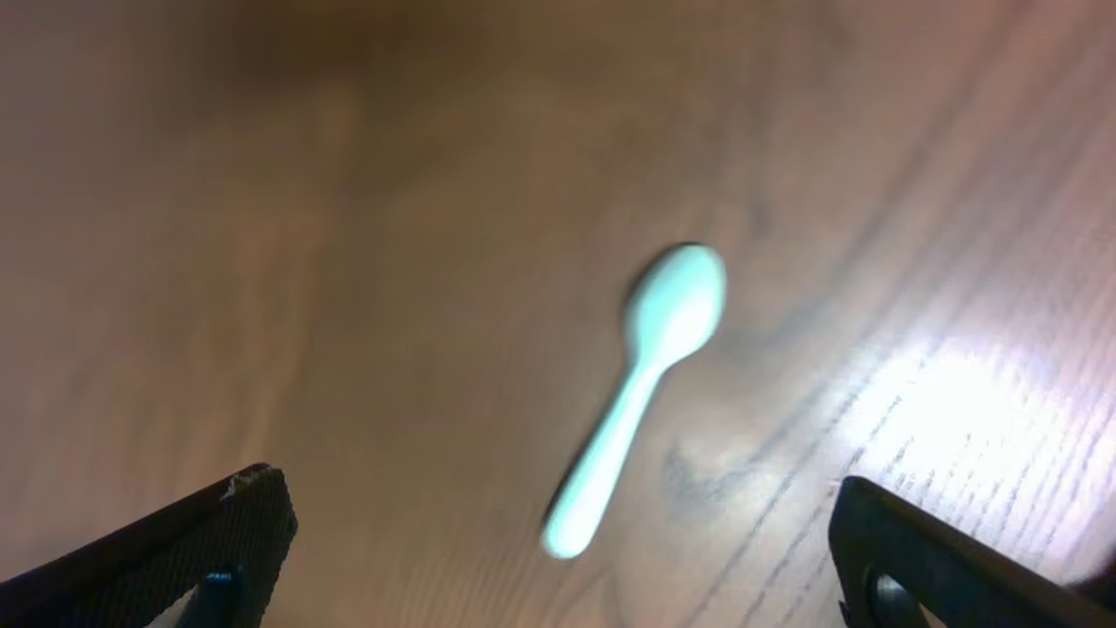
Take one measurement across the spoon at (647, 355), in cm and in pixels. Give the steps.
True size: about 15.8 cm
Edges: (542, 533), (710, 250)
Size in the image = sqrt((710 - 542)^2 + (533 - 250)^2) = 329 px
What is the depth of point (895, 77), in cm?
21.4
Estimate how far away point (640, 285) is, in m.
0.244
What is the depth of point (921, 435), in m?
0.246
